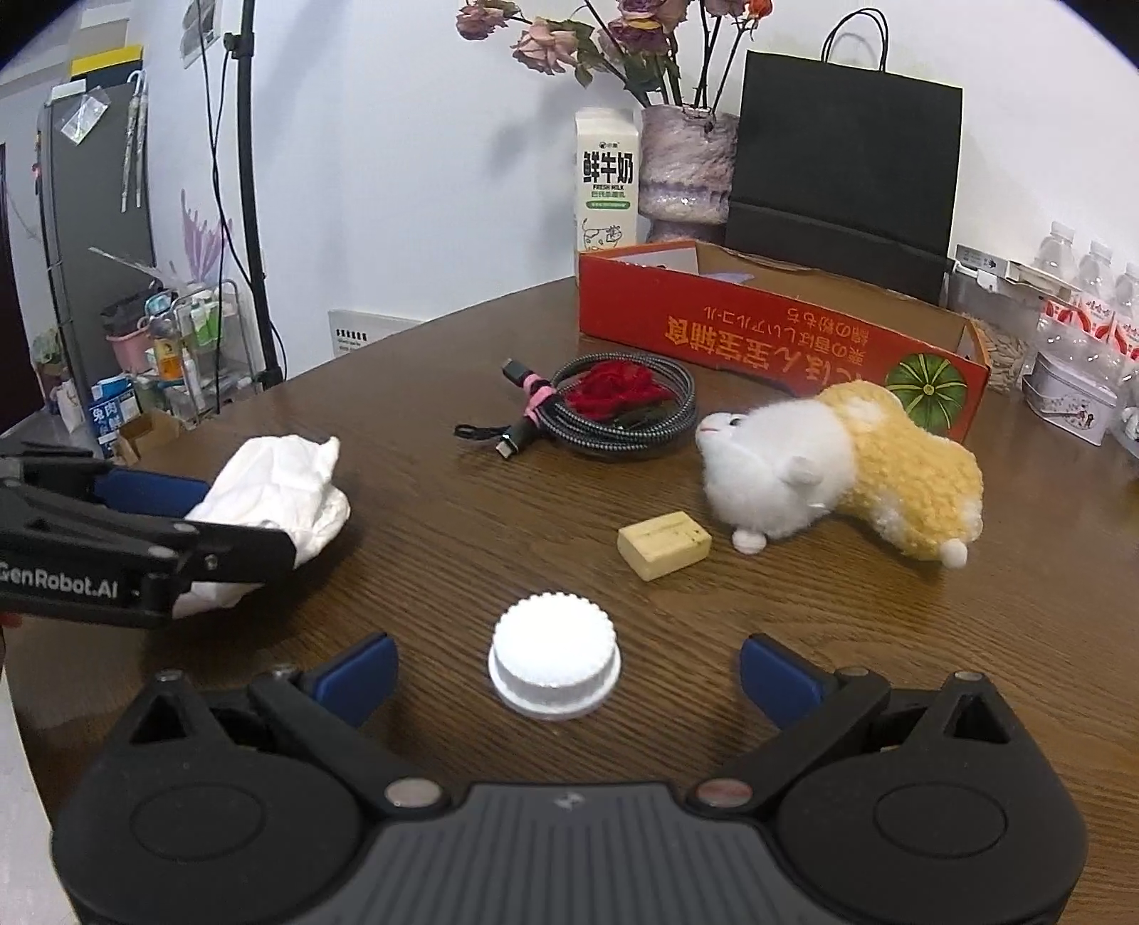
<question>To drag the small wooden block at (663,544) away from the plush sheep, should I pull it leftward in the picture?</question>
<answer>yes</answer>
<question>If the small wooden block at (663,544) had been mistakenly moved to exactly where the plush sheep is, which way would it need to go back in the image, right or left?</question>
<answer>left</answer>
